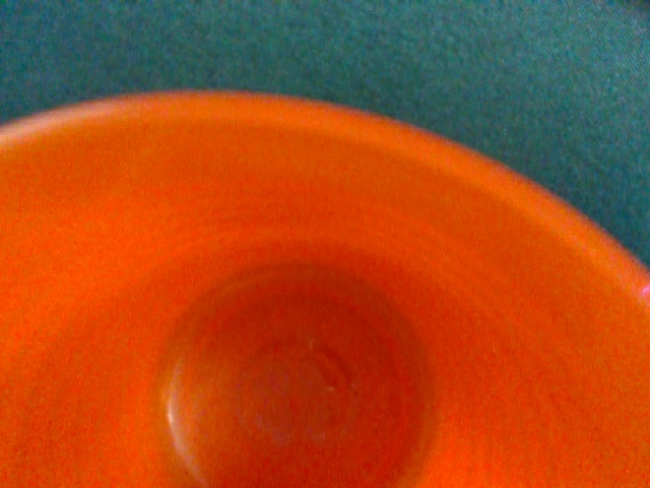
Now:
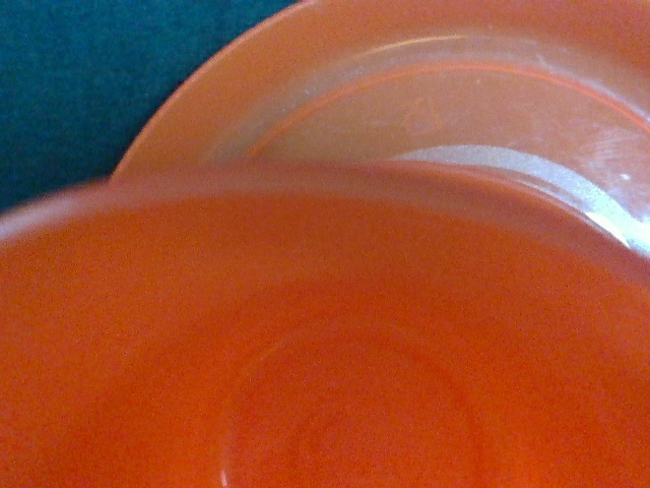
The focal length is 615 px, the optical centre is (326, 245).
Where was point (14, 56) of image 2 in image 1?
out of view
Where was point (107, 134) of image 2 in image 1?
out of view
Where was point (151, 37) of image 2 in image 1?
out of view
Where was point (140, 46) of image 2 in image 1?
out of view
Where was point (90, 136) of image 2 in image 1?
out of view
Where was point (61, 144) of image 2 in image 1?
out of view
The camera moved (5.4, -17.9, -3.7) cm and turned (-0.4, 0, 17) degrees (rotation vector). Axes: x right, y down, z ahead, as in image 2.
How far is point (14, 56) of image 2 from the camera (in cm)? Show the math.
Same point in image 1: out of view, so can't triangulate
Estimated depth ≈ 15.7 cm
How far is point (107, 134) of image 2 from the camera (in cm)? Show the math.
Same point in image 1: out of view, so can't triangulate
Estimated depth ≈ 15.7 cm
